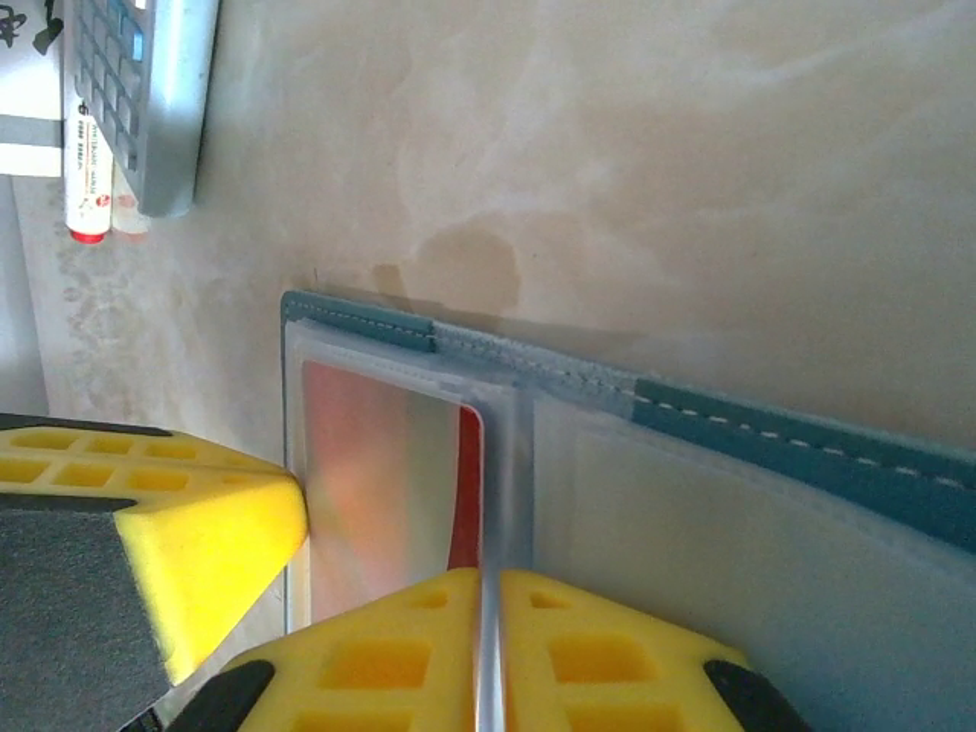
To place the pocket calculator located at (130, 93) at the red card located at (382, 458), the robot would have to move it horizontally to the right in the image.
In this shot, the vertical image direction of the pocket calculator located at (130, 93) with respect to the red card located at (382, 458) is up.
